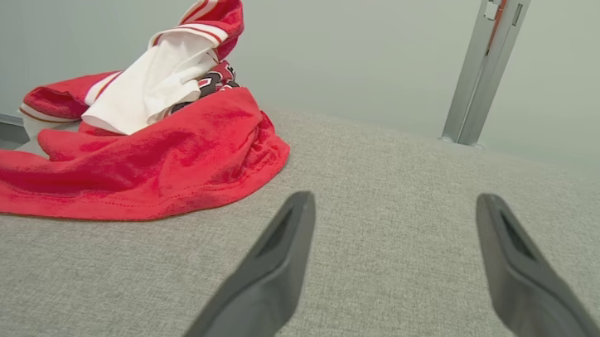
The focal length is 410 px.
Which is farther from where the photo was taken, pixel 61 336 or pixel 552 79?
pixel 552 79

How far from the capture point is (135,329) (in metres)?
0.219

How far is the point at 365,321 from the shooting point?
222 mm

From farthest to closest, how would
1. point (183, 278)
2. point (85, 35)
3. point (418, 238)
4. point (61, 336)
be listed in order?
1. point (85, 35)
2. point (418, 238)
3. point (183, 278)
4. point (61, 336)

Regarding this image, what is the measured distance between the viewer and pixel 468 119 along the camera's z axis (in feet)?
2.400

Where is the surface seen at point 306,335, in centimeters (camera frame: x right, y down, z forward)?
(0.4, 8.9, 21.5)

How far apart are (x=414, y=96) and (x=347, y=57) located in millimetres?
143

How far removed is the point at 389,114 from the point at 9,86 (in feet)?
2.605

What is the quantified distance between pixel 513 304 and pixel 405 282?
18.2 centimetres

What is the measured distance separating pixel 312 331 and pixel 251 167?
0.502 feet

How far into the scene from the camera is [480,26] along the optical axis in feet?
2.135

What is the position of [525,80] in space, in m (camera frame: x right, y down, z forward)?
(0.402, -0.161, 0.670)

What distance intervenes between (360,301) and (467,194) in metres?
0.160

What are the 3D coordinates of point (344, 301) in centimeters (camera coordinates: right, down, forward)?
(2.6, 7.8, 23.4)

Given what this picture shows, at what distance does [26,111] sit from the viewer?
40.6 centimetres

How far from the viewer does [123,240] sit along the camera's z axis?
0.892 ft

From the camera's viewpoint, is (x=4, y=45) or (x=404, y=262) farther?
(x=4, y=45)

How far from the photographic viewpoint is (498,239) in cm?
8.0

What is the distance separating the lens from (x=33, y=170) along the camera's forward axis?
0.982 ft

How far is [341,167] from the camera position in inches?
14.10

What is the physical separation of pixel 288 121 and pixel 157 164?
0.539 ft

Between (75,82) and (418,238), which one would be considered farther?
(75,82)

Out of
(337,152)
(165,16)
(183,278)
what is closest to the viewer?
(183,278)
